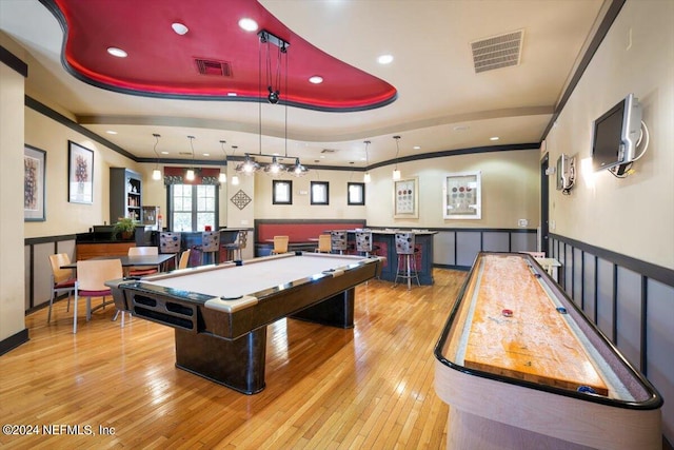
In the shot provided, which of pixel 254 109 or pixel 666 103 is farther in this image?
pixel 254 109

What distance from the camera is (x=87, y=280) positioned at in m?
3.46

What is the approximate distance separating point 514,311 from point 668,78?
1.50 m

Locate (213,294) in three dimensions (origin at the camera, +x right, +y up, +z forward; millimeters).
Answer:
(-860, -483, 2096)

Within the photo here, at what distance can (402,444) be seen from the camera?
1.80 meters

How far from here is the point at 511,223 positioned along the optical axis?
6.93 meters

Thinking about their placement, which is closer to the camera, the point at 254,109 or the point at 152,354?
the point at 152,354

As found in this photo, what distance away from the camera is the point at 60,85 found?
4.14m

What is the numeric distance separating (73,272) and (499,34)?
6057mm

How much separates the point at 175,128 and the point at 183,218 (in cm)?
370

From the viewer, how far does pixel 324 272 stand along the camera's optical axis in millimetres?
2746

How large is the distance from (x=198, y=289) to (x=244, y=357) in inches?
24.8

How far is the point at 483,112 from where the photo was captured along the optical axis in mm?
5086

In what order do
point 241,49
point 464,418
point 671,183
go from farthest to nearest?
1. point 241,49
2. point 671,183
3. point 464,418

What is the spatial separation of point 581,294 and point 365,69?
3548 mm

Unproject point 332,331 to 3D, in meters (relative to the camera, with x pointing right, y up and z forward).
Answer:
(-0.06, -1.25, 3.55)

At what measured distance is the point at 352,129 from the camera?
6.31 metres

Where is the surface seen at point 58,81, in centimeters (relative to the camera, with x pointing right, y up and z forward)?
(-372, 191, 403)

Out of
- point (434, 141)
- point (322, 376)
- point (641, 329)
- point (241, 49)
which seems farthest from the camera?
point (434, 141)

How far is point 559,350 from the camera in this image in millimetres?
1115

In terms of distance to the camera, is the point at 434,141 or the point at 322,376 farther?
the point at 434,141

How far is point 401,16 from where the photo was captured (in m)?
2.71

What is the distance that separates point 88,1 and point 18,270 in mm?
2770
